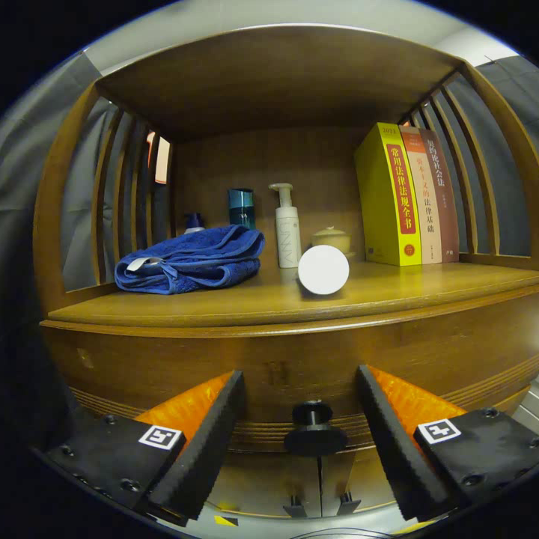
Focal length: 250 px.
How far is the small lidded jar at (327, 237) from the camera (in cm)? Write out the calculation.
Real span ~ 7.8 cm
Opposite edges: (314, 233), (350, 244)
Span in the image = sqrt((350 - 314)**2 + (244 - 233)**2) = 38 px
Distance = focal length * real span / span in the image = 250 * 7.8 / 38 = 51.3 cm
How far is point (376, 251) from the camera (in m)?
0.49
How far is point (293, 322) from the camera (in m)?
0.17
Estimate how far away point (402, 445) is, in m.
0.06
